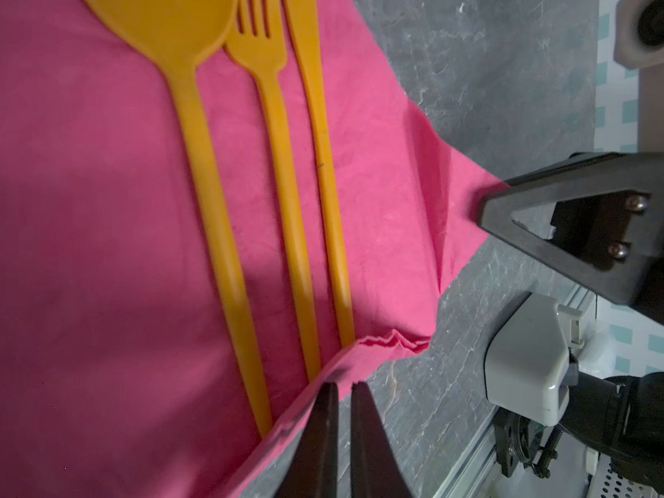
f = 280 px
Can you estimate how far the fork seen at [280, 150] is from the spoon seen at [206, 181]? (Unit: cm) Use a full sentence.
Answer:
In the real scene, the spoon seen at [206, 181] and the fork seen at [280, 150] are separated by 2.7 cm, point to point.
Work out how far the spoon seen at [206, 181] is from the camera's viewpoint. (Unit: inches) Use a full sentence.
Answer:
Along the camera's viewing axis, the spoon seen at [206, 181] is 3.4 in out.
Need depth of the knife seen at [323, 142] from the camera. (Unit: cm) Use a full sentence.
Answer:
The range from the camera to the knife seen at [323, 142] is 11.3 cm.
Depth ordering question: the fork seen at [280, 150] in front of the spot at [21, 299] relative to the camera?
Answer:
no
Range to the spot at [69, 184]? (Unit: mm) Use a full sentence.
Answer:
Along the camera's viewing axis, the spot at [69, 184] is 73 mm out.
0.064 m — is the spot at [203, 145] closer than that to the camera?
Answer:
no
